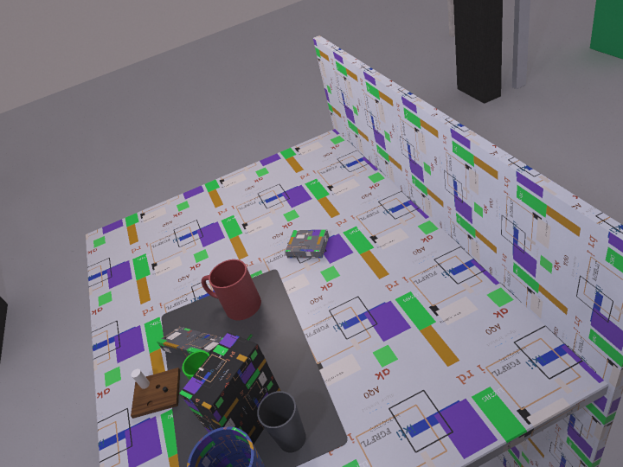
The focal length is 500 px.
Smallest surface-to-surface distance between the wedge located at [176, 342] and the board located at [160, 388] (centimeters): 3
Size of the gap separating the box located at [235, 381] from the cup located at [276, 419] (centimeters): 2
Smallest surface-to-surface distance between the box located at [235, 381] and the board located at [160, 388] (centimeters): 11
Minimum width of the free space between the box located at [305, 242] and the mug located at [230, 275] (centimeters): 11
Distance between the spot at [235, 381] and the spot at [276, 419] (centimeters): 11
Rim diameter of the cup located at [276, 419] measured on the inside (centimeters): 5
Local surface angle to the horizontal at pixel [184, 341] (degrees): 26
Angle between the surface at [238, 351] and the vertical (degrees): 90
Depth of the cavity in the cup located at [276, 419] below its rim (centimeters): 9
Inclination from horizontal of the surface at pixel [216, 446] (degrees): 87
